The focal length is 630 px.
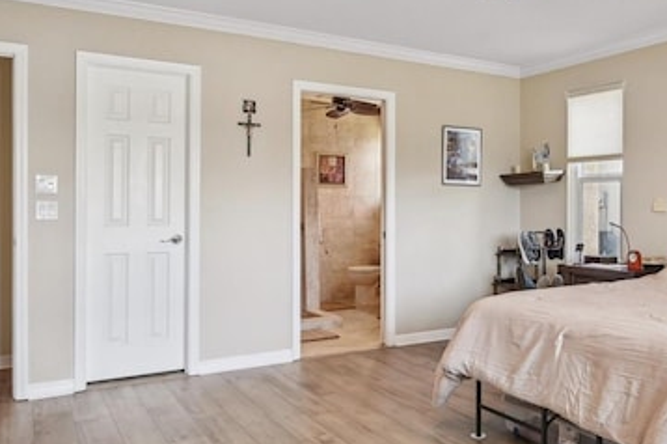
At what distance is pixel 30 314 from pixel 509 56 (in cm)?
420

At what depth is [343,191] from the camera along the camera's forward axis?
7.95 metres

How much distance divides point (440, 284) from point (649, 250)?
1.86 m

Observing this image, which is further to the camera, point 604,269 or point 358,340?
point 358,340

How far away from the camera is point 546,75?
5604 millimetres

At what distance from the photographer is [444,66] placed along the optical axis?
5.56 m

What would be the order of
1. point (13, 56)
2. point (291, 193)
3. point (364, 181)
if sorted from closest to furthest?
point (13, 56) → point (291, 193) → point (364, 181)

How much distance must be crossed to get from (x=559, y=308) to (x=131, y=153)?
10.1 feet

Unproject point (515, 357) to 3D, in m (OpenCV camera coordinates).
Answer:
(0.85, 0.63, 2.86)

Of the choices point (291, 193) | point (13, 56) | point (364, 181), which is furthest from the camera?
point (364, 181)

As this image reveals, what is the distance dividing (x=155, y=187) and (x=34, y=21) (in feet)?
4.16

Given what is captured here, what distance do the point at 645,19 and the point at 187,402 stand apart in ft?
13.2

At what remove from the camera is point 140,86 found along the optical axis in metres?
4.55

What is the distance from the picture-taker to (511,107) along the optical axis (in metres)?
5.93

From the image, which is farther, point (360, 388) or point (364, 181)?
point (364, 181)

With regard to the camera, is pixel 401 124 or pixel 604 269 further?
pixel 401 124

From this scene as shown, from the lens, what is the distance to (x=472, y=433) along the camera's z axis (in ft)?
10.9

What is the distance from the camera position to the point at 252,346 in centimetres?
488

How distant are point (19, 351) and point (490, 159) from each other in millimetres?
4013

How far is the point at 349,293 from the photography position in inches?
311

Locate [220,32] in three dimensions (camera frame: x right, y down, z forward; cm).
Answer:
(-80, -139, 470)

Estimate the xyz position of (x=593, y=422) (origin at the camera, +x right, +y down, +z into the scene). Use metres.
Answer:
(1.01, 0.78, 2.35)

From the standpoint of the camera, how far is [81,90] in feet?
14.2
